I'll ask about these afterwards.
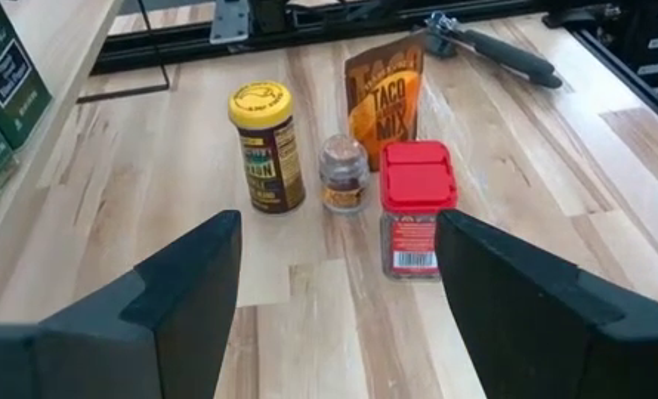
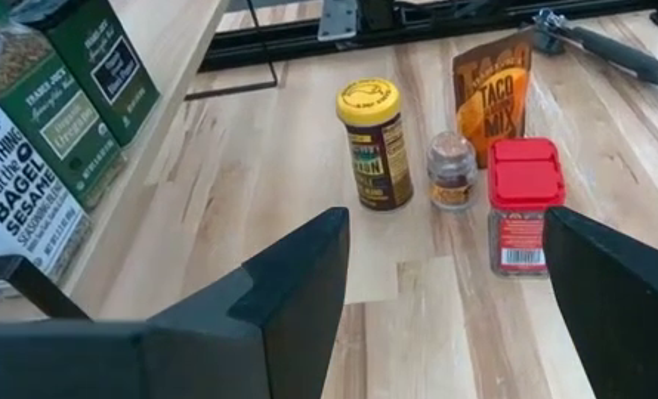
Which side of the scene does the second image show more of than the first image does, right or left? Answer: left
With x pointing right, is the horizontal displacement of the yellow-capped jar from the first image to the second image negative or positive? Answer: positive
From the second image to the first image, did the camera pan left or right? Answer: right
